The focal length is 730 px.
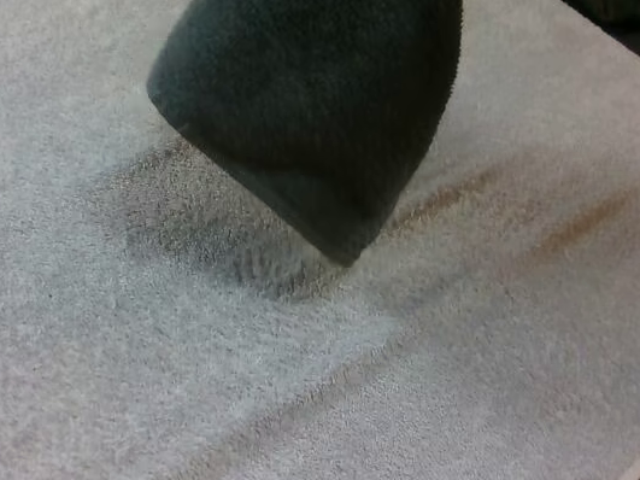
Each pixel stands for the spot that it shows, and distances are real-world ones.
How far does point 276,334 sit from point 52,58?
9.07 inches

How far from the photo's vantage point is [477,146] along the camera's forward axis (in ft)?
1.603

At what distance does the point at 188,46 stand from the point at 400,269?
0.578ft

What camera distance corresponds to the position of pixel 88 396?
335mm

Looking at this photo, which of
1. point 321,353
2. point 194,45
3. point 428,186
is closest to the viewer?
point 194,45

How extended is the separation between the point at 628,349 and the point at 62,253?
311 millimetres

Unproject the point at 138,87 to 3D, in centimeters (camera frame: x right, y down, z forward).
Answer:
(-11.2, -9.4, 46.1)

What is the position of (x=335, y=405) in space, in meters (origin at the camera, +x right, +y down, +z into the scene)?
(0.008, 0.080, 0.354)

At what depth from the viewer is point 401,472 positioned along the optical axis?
0.339 meters

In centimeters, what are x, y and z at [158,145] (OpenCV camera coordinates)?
(-9.5, -5.5, 43.6)

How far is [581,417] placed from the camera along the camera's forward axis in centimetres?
37.6

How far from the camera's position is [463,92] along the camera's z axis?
0.521 metres

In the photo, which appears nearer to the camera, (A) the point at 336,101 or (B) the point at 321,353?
(A) the point at 336,101

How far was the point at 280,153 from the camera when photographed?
316 millimetres

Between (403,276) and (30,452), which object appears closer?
(30,452)

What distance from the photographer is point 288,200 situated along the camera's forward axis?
33.2 centimetres

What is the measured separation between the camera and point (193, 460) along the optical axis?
32.5cm

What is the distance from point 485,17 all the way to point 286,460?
0.399 m

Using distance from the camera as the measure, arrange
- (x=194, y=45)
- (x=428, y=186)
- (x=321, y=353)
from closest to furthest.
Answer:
(x=194, y=45) → (x=321, y=353) → (x=428, y=186)

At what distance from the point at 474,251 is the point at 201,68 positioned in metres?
0.206

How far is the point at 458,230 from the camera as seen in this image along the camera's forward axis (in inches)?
17.29

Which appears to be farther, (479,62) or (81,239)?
(479,62)

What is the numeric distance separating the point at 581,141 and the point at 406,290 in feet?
0.648
